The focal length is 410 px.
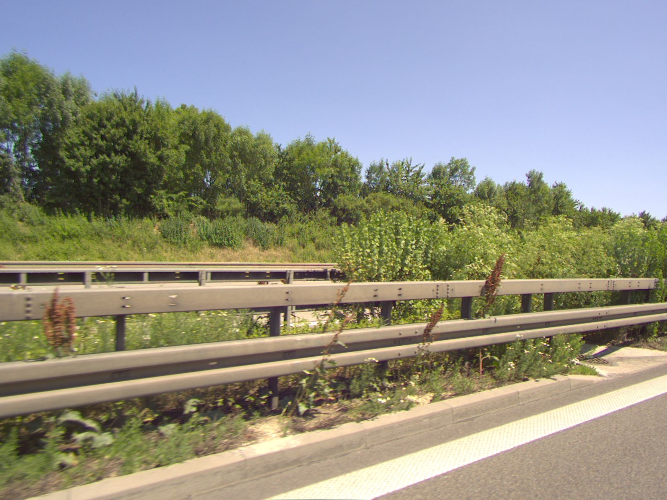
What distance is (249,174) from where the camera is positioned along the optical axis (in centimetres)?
3217

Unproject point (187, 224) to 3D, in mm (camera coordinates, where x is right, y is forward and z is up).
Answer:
(-9567, 26497, 1592)

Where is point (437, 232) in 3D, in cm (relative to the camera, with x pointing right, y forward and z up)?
(184, 736, 29)

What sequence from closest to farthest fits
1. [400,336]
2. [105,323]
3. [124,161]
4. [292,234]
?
[105,323]
[400,336]
[124,161]
[292,234]

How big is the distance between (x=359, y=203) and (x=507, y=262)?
29.3 meters

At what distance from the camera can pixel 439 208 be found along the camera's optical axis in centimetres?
4322

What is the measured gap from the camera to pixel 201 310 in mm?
3581

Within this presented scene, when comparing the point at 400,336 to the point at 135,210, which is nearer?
the point at 400,336

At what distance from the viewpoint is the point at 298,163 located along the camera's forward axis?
3336 cm

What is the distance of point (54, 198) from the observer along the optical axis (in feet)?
81.5

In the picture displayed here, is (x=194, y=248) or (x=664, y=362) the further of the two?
(x=194, y=248)

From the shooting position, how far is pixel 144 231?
2484 centimetres

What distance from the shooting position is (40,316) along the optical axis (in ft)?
8.35

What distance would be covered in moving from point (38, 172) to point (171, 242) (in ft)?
30.3

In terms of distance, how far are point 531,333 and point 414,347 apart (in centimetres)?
218

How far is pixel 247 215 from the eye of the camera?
31472mm

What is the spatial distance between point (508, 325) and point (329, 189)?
108 feet

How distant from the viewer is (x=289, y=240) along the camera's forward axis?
1216 inches

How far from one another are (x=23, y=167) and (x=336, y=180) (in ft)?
73.3

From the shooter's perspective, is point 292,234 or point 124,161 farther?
point 292,234

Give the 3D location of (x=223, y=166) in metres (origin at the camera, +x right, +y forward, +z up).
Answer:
(-8.93, 32.84, 6.47)

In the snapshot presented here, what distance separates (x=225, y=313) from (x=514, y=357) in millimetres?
3804

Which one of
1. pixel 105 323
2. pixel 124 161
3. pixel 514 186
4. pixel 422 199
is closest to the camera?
pixel 105 323
